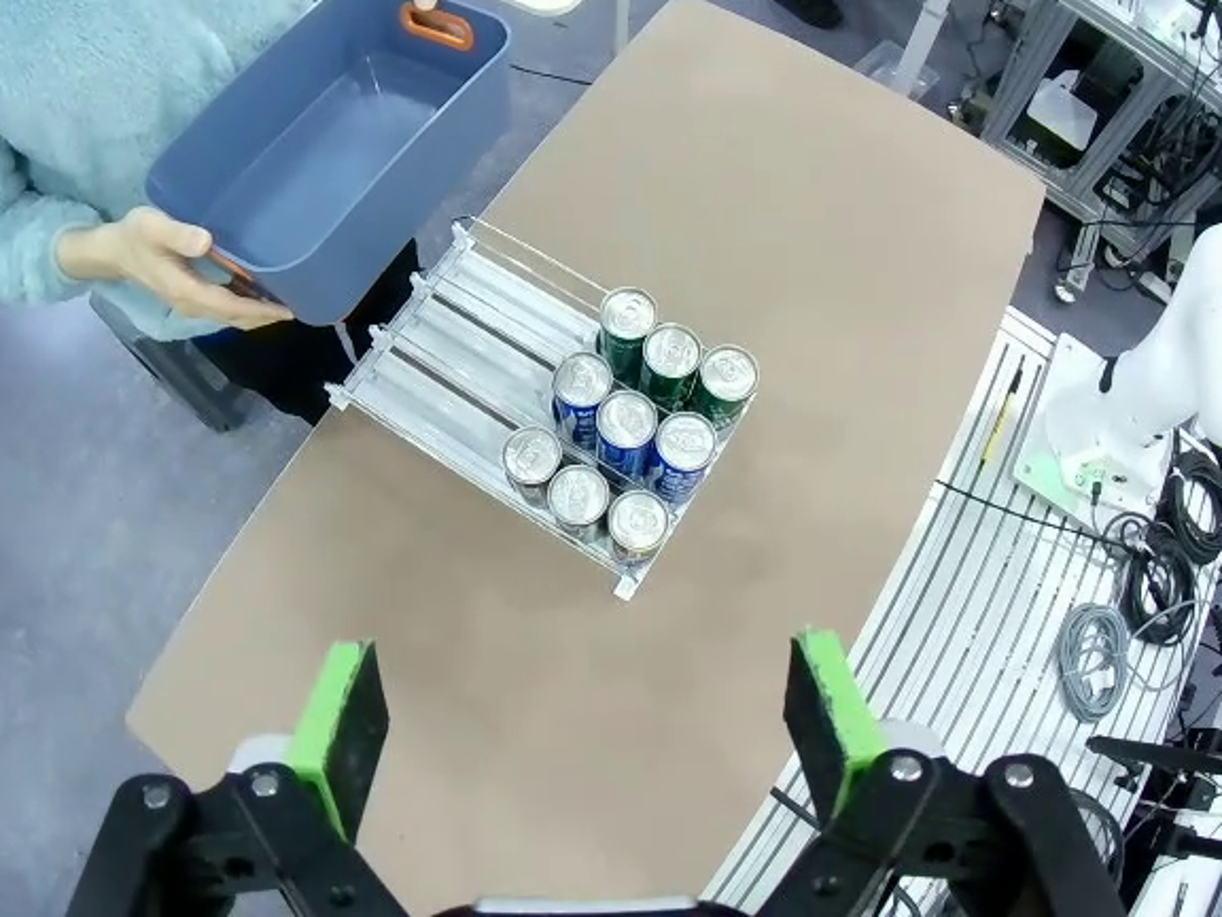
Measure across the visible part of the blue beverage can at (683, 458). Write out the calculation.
Real span ~ 4.8 cm
Opposite edges: (653, 449), (708, 467)
Apparent span = sqrt((708 - 653)**2 + (467 - 449)**2) = 58 px
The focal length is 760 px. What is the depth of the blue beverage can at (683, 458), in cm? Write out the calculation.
Depth = focal length * real span / apparent span = 760 * 4.8 / 58 = 62.9 cm
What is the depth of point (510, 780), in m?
0.67
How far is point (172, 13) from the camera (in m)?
0.49
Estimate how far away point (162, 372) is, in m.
1.47
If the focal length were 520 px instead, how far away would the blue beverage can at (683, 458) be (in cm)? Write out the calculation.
Depth = focal length * real span / apparent span = 520 * 4.8 / 58 = 43.0 cm
